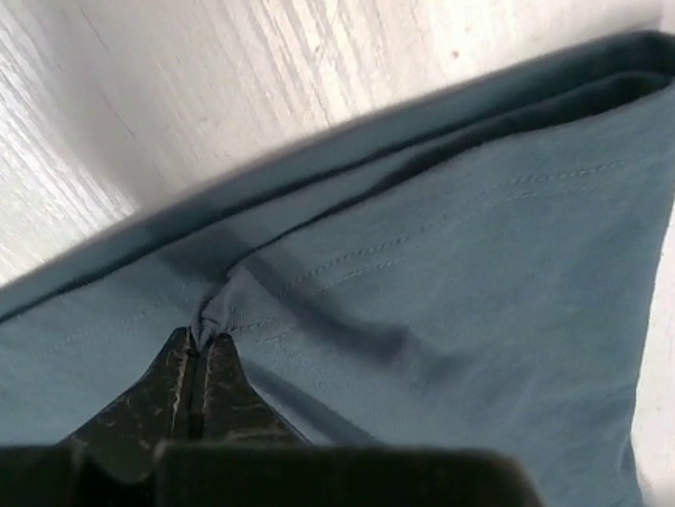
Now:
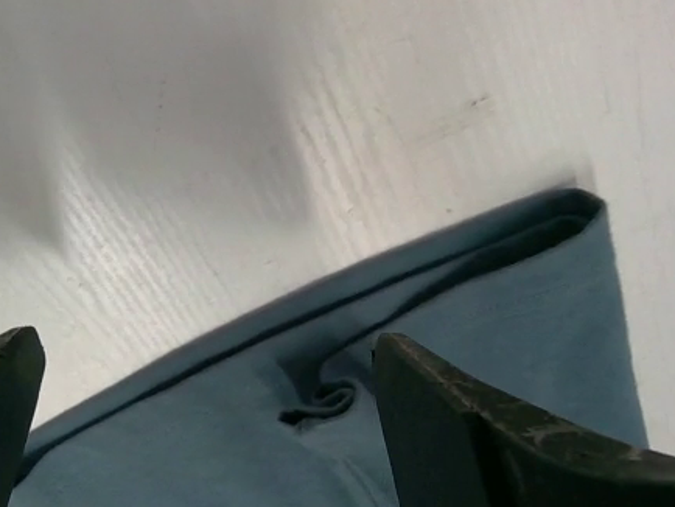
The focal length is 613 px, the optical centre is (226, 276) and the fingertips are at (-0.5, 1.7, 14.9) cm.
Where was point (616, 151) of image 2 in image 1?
out of view
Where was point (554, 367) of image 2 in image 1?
[567, 265]
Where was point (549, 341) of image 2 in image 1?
[568, 234]
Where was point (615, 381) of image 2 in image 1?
[630, 288]
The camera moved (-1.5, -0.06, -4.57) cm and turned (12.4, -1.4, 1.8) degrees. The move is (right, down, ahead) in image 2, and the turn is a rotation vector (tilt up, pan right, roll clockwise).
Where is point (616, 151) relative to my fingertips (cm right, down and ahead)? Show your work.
In image 1: out of view, so can't triangulate
Estimated depth ≈ 17.6 cm
Right of the camera ≈ 11.4 cm
Down from the camera ≈ -3.6 cm
From the fingertips = (right, down, depth) − fingertips = (11.4, -3.6, 17.6) − (-0.5, 1.7, 14.9) = (11.9, -5.3, 2.7) cm
Would the fingertips close on that exact spot? no
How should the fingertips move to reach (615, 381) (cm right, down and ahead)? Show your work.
In image 1: (630, 288)
Lens distortion: small
Corrected for the turn = (630, 288) rotated by (-12.4, 1.4, -1.8) degrees = (665, 411)
Disparity in x = 665 − 615 = 50 px
Pixels from centre = 665 − 226 = 439 px
Depth = (focal length × move right − pixels from centre × move ahead) / disparity = (613 × (-1.5) − 439 × (-4.57)) / 50 = (-919.5 − (-2006.23)) / 50 = 1086.73 / 50 = 21.7 cm
Right of the camera ≈ 13.9 cm
Down from the camera ≈ 3.8 cm
From the fingertips = (right, down, depth) − fingertips = (13.9, 3.8, 21.7) − (-0.5, 1.7, 14.9) = (14.4, 2.1, 6.8) cm
Would the fingertips close on that exact spot? no
